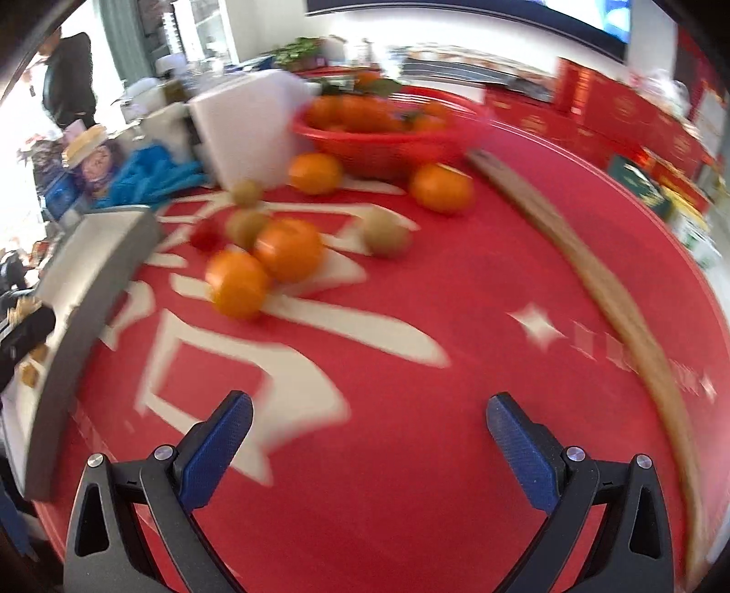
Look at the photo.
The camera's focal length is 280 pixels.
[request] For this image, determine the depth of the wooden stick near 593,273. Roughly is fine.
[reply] 15 cm
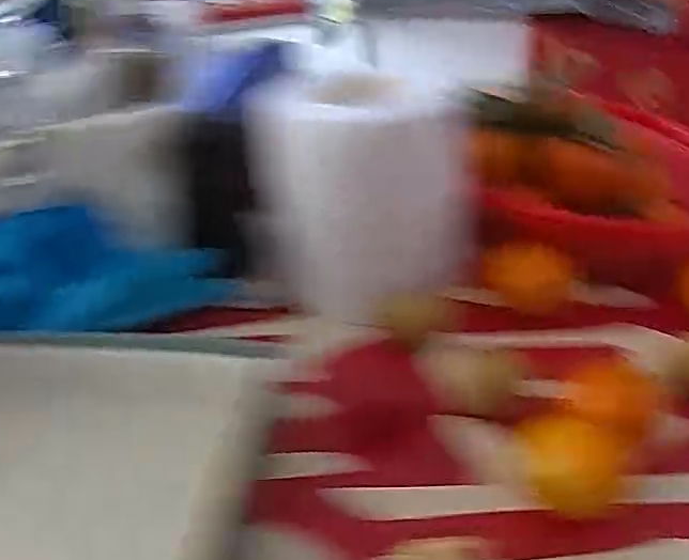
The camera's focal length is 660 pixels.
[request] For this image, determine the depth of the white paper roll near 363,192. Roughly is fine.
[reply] 27 cm
